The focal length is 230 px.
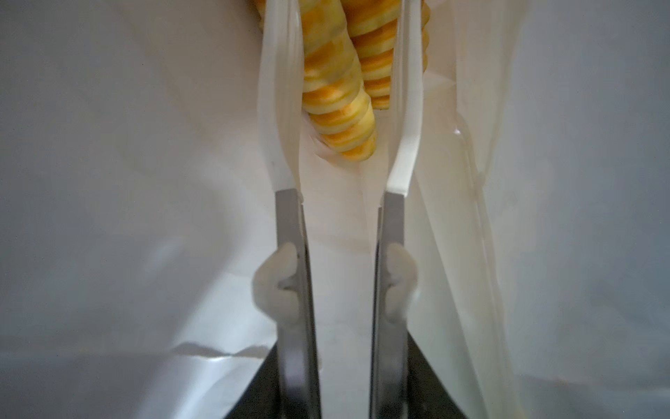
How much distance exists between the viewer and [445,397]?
66mm

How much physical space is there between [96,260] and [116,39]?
0.108 m

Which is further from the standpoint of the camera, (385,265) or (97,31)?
(97,31)

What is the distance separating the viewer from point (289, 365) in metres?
0.065

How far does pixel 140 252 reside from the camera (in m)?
0.145

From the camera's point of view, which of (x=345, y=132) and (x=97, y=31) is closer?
(x=97, y=31)

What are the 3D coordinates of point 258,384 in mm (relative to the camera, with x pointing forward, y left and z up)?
(66, 23, -47)

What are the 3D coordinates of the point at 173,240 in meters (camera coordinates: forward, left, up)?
(0.158, 0.111, -0.022)

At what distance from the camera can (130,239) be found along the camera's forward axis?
140 mm

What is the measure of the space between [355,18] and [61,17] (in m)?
0.145

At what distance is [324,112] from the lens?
0.573ft

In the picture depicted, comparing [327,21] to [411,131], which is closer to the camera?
[411,131]

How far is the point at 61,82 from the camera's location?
0.105 meters

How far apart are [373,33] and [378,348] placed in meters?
0.174

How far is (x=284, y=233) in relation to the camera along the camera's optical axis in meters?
0.074

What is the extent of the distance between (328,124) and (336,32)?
0.058m

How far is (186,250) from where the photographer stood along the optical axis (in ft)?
0.542
